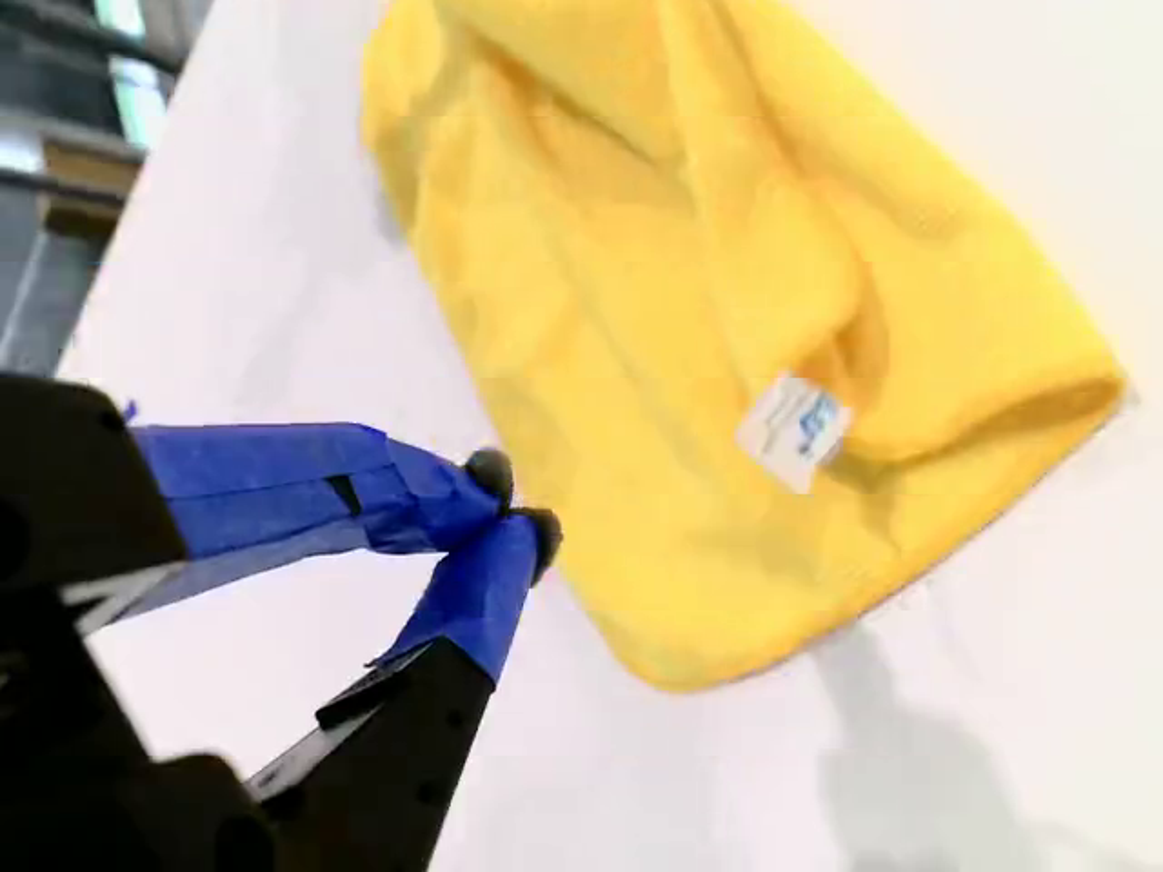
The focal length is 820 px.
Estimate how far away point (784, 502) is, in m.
0.255
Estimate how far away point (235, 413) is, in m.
0.534
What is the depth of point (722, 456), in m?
0.270
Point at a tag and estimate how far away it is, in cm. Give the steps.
Position in the image: (793, 431)
Endpoints: (767, 468), (823, 391)
Apparent size = √((823 - 767)² + (468 - 391)²) = 95 px
True size ≈ 2.9 cm
Depth = focal length · true size / apparent size = 820 · 2.9 / 95 = 25.0 cm
